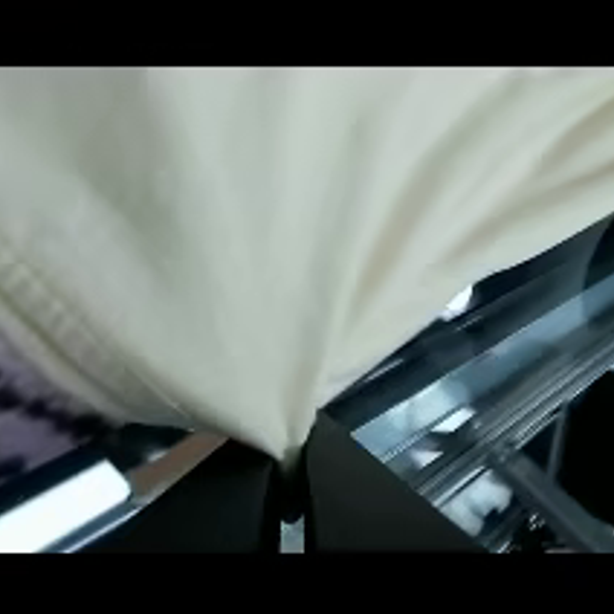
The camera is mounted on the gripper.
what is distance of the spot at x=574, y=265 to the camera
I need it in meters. 0.630 m
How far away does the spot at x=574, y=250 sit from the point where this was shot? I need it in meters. 0.619 m
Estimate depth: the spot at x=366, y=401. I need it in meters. 0.471 m
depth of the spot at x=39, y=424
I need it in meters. 0.298 m
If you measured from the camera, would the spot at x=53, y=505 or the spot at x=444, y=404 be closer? The spot at x=53, y=505
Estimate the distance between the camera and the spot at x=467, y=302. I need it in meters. 0.525 m
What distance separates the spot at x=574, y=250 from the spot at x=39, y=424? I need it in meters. 0.487 m
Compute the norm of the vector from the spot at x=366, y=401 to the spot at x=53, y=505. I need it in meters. 0.222 m
